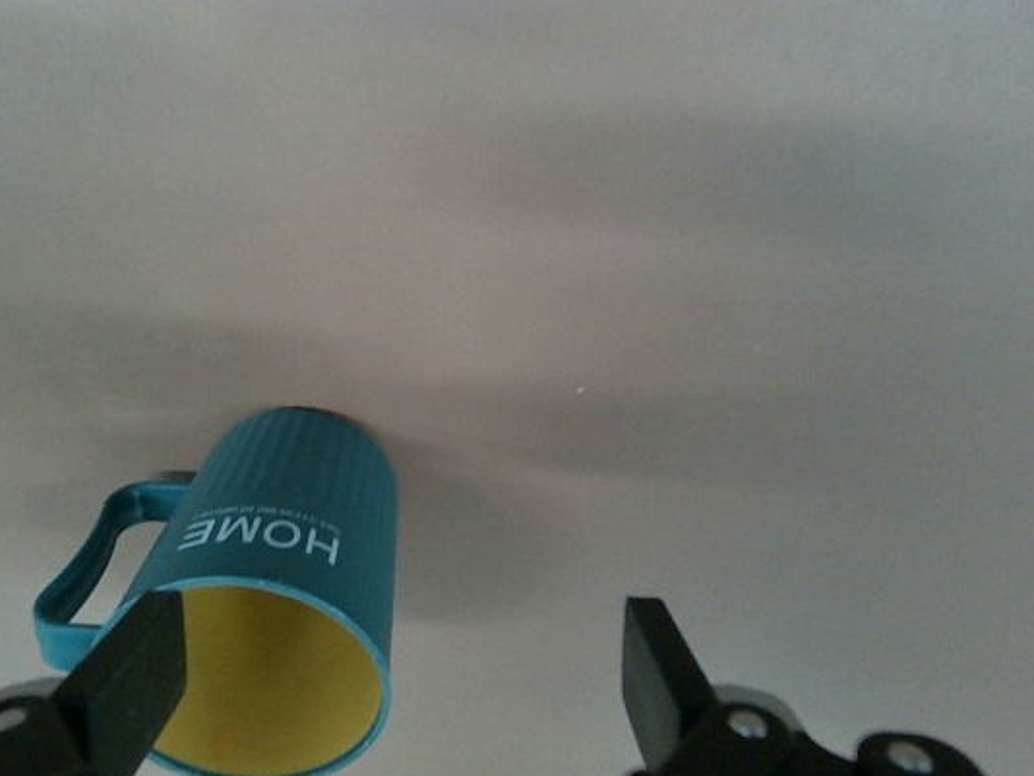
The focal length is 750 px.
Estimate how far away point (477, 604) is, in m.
0.314
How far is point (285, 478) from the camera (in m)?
0.232
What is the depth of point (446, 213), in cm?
24.7
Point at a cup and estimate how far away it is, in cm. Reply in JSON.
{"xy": [275, 540], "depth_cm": 20.6}
